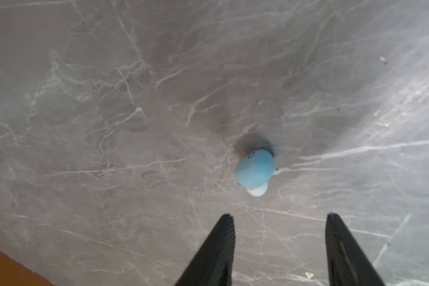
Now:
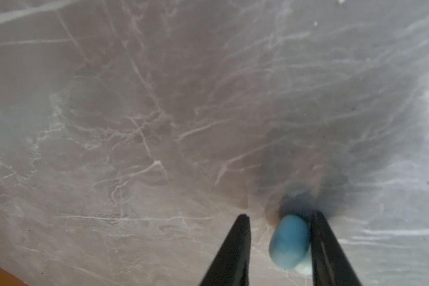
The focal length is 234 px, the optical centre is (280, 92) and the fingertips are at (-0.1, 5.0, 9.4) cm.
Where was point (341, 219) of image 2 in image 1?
[283, 149]
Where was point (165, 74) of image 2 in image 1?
[145, 28]
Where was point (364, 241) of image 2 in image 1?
[302, 167]
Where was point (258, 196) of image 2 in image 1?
[219, 133]
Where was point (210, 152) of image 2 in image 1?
[181, 95]
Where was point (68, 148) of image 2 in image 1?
[63, 101]
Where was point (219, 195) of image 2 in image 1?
[190, 136]
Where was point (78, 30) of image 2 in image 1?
out of view
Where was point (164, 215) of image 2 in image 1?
[145, 161]
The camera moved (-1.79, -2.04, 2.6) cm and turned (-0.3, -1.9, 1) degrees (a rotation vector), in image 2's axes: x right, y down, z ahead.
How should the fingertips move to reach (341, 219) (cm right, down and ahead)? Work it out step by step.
In image 1: (283, 149)
Lens distortion: small
With the camera's turn undone = (283, 149) rotated by (0.3, 1.9, -1) degrees = (292, 148)
Disparity in y = 148 - 219 = -71 px
Pixels from centre = 148 - 92 = 56 px
Depth = (focal length * move down - pixels from centre * move ahead) / disparity = (234 * (-2.04) - 56 * 2.6) / (-71) = (-477.36 - 145.6) / (-71) = -622.96 / (-71) = 8.8 cm
Right of the camera: about 2.3 cm
Down from the camera: about 4.5 cm
Offset = (right, down, depth) - fingertips = (2.3, 4.5, 8.8) - (-0.1, 5.0, 9.4) = (2.4, -0.5, -0.6) cm
Is that point where the fingertips would close? maybe
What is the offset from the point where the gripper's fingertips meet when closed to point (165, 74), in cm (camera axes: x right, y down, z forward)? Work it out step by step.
In image 1: (145, 28)
Lens distortion: small, but non-square pixels can throw off triangulation
Depth by eye: about 8.1 cm
Right of the camera = (x - centre x) * depth / focal length = (165 - 280) * 8.1 / 234 = -4.0 cm
Down from the camera = (y - centre y) * depth / focal length = (74 - 92) * 8.1 / 234 = -0.6 cm
Offset = (right, down, depth) - fingertips = (-4.0, -0.6, 8.1) - (-0.1, 5.0, 9.4) = (-3.9, -5.6, -1.3) cm
Is that point where the fingertips would close? no
